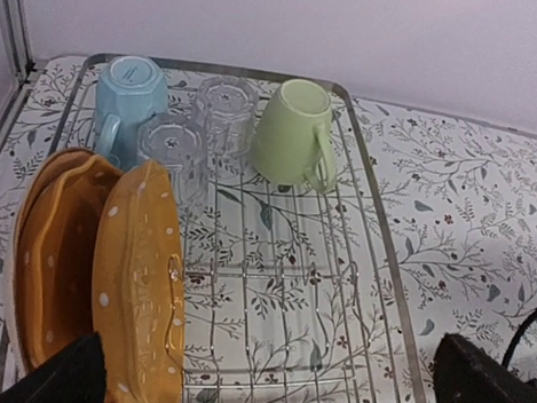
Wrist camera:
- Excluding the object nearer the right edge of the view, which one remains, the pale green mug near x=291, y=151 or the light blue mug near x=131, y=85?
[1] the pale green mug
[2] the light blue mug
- [2] the light blue mug
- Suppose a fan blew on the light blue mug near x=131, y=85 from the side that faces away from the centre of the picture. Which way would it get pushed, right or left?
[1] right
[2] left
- [1] right
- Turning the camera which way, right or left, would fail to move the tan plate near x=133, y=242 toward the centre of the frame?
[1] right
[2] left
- [1] right
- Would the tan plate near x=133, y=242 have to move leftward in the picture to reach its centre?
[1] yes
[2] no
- [2] no
